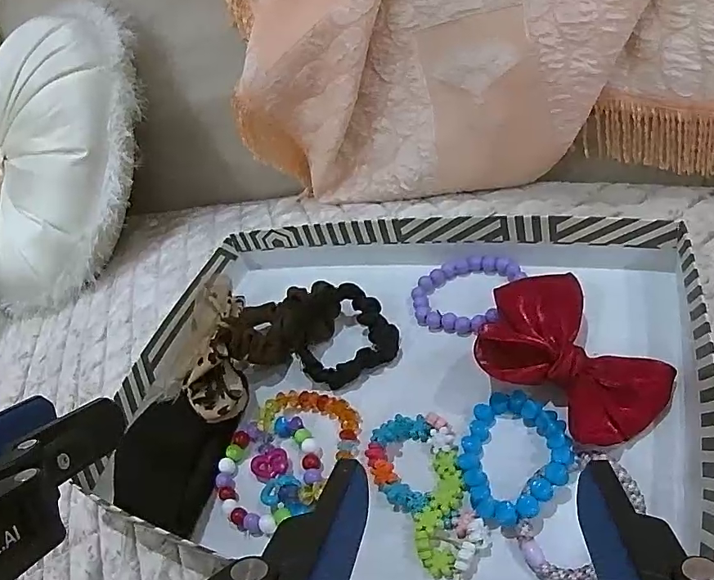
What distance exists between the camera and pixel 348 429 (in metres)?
0.249

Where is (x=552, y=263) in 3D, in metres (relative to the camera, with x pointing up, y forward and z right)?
(0.018, 0.292, 0.118)

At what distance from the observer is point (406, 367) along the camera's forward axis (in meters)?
0.275

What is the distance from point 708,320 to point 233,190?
0.519 meters

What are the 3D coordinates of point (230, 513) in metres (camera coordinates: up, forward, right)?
(-0.109, 0.232, -0.068)

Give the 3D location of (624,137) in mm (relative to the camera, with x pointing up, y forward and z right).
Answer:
(114, 310, 182)

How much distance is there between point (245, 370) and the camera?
31.8 cm

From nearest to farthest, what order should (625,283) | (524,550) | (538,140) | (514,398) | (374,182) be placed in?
(524,550) → (514,398) → (625,283) → (538,140) → (374,182)

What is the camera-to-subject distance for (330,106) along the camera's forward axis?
40.6 centimetres

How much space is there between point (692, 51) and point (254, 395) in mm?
355

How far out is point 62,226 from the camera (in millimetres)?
476

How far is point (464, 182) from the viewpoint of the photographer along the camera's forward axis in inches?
15.28

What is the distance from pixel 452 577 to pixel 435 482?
4.7cm

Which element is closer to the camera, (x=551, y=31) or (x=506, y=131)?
(x=551, y=31)

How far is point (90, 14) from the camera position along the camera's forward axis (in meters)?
0.479

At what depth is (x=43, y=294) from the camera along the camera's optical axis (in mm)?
516

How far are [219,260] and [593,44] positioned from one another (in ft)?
1.003

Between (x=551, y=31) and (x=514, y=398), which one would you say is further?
(x=551, y=31)

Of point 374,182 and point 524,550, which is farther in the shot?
point 374,182

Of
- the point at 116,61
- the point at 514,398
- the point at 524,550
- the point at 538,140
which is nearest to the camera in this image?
the point at 524,550

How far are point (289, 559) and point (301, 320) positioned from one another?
9.15 inches

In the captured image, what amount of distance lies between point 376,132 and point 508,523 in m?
0.329

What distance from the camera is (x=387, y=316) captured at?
12.26 inches
